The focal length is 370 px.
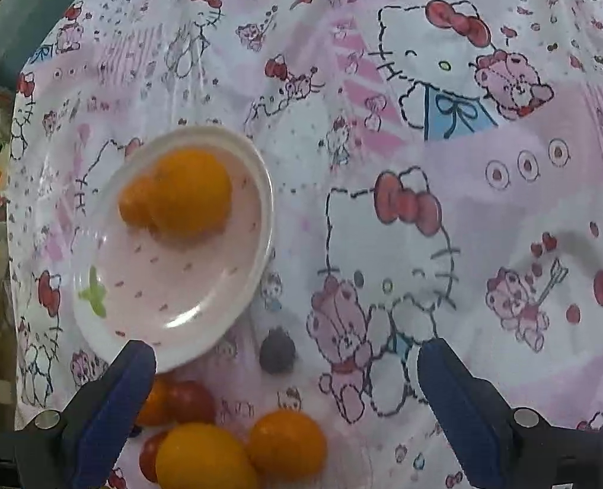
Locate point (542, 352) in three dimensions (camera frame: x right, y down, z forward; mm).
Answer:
(125, 55, 153)

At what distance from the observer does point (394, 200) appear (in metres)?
0.206

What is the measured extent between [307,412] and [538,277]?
15.1 centimetres

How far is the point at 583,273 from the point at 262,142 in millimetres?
235

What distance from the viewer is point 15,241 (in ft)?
1.291

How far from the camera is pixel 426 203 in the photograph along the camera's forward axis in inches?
7.79

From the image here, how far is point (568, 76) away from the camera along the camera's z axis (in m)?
0.169

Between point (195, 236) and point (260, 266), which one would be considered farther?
point (195, 236)

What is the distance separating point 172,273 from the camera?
0.887 feet

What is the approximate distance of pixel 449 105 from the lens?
0.693ft

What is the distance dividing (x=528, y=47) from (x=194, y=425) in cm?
33.2

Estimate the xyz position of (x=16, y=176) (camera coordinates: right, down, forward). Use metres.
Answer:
(-0.400, -0.097, 0.396)

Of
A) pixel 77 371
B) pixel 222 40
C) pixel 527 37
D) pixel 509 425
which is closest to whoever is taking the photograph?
pixel 509 425

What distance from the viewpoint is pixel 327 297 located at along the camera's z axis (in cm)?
21.3

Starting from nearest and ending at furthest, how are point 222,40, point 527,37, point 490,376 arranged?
point 490,376
point 527,37
point 222,40

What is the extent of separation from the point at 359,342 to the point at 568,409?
0.124 m

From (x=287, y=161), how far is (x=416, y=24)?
5.85 inches

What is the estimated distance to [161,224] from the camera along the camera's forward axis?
0.811 ft

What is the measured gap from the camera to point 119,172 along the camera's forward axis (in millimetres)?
302

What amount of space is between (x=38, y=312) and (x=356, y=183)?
31.4cm

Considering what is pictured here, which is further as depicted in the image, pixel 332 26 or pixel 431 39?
pixel 332 26

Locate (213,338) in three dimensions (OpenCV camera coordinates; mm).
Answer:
(-52, 56, 209)
